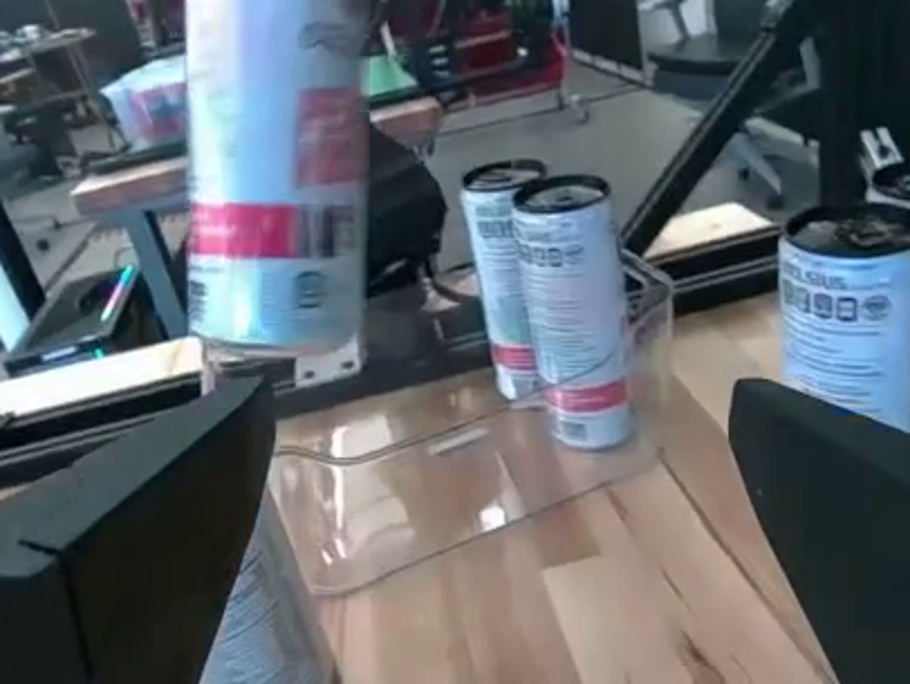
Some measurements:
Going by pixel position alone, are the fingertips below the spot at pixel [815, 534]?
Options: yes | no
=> no
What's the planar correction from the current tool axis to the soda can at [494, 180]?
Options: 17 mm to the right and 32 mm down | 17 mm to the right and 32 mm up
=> 17 mm to the right and 32 mm down
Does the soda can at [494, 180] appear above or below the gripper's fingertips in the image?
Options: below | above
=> above
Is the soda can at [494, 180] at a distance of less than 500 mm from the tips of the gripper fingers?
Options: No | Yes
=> Yes
